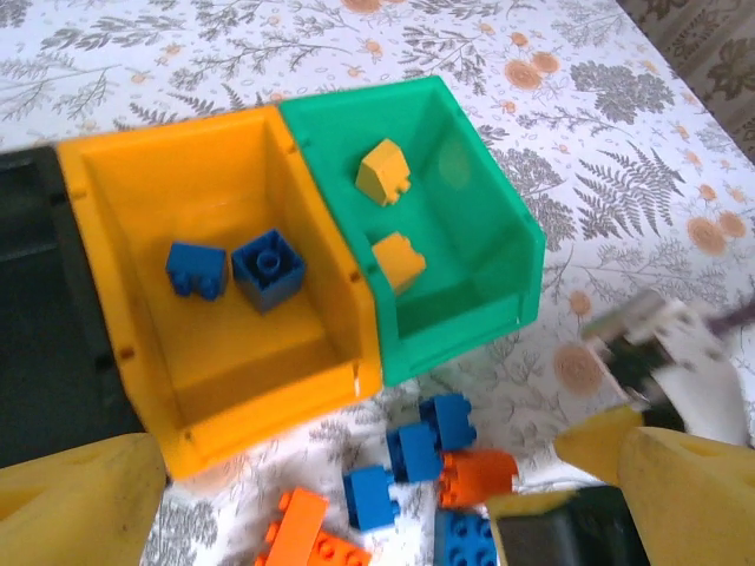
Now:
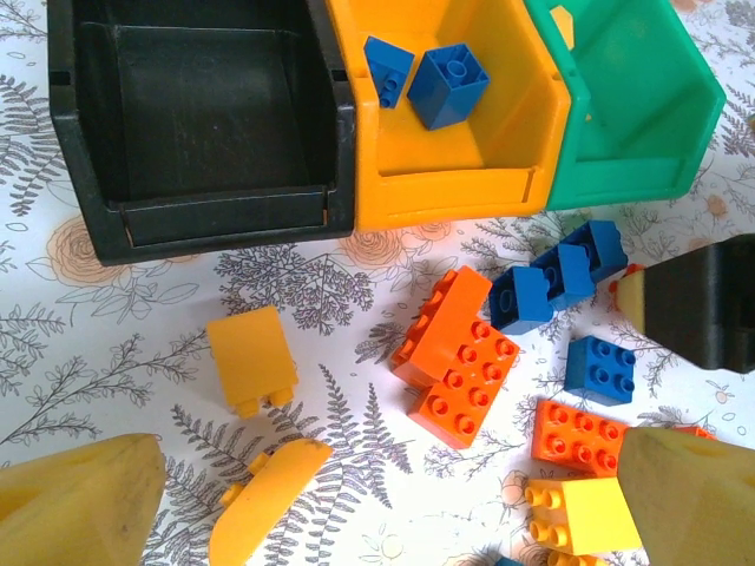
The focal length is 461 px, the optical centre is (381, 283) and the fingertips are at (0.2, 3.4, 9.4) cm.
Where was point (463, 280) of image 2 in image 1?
[296, 506]
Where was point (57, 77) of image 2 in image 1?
out of view
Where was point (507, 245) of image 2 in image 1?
[360, 420]
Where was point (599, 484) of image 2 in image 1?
out of view
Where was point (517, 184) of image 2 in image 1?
[343, 379]
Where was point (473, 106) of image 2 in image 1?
[301, 283]
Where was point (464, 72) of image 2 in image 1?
[276, 263]
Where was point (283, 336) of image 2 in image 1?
out of view
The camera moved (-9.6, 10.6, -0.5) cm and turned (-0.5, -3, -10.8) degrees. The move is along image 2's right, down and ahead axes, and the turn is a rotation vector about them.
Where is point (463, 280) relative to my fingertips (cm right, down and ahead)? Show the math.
Same point in image 1: (296, 506)
Lens distortion: small
With the camera's turn undone = (296, 506) rotated by (0.5, 3, 10.8) degrees = (282, 481)
Parallax in y = 481 − 280 = 201 px
Pixels from centre = 481 − 283 = 198 px
Depth = (focal length × move down − pixels from centre × move ahead) / parallax = (461 × 10.6 − 198 × (-0.5)) / 201 = (4886.6 − (-99)) / 201 = 4985.6 / 201 = 24.8 cm
Right of the camera = (x − centre x) × depth / focal length = (463 − 381) × 24.8 / 461 = 4.4 cm
Down from the camera = (y − centre y) × depth / focal length = (280 − 283) × 24.8 / 461 = -0.2 cm
Offset = (right, down, depth) − fingertips = (4.4, -0.2, 24.8) − (0.2, 3.4, 9.4) = (4.2, -3.6, 15.4) cm
Between the fingers? no
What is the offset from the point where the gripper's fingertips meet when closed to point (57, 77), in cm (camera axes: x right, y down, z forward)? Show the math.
Same point in image 1: out of view, so can't triangulate
Depth ≈ 17.5 cm
Right of the camera ≈ -12.5 cm
Down from the camera ≈ -8.0 cm
Offset = (right, down, depth) − fingertips = (-12.5, -8.0, 17.5) − (0.2, 3.4, 9.4) = (-12.7, -11.4, 8.1) cm
Between the fingers? no
